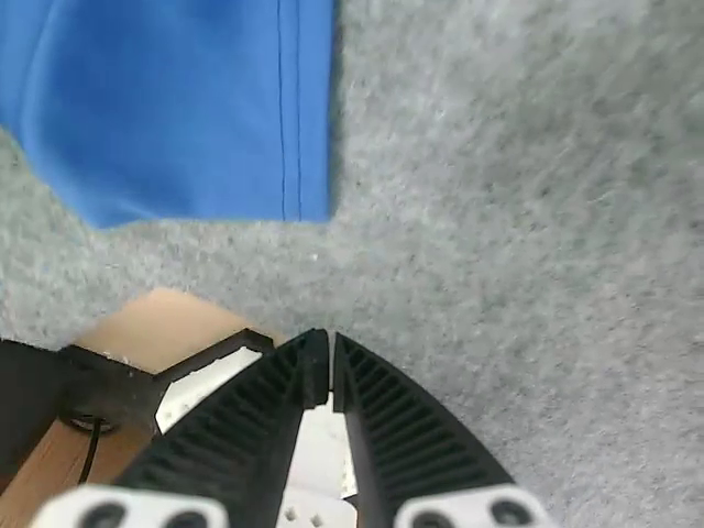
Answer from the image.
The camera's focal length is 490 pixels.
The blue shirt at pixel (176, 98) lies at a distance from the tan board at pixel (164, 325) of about 10.4 cm.
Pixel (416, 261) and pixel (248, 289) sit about 7.0 cm from each other.
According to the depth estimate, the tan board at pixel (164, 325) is 22.4 cm from the camera.
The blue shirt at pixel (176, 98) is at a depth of 16.8 cm.
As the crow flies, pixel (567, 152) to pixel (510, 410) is 12.6 cm.
